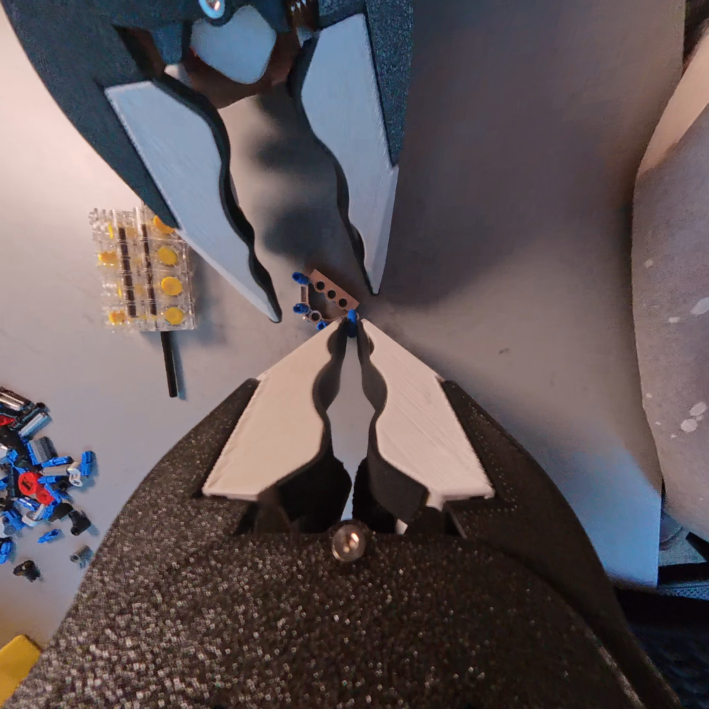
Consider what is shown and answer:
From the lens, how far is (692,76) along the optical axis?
136mm

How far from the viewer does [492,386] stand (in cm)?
18.1

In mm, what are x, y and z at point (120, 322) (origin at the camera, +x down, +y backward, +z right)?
(-18, -169, -133)

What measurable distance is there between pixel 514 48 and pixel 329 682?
9.68 inches

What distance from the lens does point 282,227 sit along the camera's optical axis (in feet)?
0.57

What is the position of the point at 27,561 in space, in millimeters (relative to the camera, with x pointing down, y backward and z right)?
(152, -218, -240)

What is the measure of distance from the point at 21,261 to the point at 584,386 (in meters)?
0.35

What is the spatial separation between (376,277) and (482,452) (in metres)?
0.10

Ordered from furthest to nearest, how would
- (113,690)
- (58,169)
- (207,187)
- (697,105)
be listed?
(58,169) → (697,105) → (207,187) → (113,690)

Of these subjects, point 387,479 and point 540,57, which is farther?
point 540,57

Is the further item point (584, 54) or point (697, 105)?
point (584, 54)

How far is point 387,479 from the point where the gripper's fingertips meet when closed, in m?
0.09

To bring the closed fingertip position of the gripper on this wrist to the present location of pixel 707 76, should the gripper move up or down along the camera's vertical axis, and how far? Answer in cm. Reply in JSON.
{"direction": "up", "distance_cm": 10.7}

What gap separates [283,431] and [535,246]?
170mm

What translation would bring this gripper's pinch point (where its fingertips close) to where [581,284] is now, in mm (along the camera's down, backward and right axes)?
(-25, -16, 129)

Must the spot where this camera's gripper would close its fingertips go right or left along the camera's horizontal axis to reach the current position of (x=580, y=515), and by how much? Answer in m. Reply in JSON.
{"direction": "right", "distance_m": 0.144}

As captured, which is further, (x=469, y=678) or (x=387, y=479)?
(x=387, y=479)

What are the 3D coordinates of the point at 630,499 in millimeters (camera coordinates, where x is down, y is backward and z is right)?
(90, -186, 172)

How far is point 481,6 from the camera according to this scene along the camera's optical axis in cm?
15.1

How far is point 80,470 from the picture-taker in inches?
7.93

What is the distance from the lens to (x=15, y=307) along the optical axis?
0.19m

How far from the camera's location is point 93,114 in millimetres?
86

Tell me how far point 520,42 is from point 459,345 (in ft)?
0.52

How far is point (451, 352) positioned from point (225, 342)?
140 mm

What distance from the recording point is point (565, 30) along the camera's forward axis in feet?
0.49

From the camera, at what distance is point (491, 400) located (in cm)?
18.2

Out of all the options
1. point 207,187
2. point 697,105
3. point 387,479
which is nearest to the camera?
point 387,479
